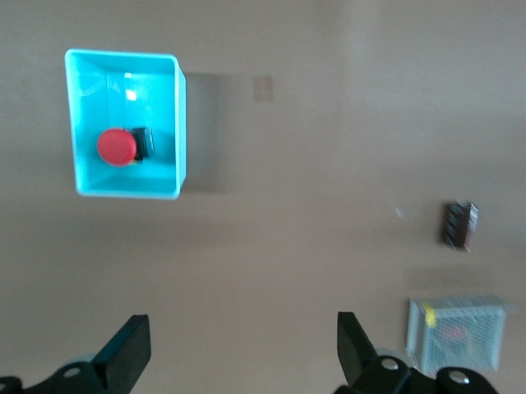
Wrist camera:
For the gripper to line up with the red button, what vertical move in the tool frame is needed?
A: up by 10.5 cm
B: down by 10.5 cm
A: up by 10.5 cm
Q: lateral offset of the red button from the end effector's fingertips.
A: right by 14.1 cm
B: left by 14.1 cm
B: left by 14.1 cm
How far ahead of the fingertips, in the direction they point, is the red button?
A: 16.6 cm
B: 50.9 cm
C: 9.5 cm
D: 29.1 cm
A: 16.6 cm
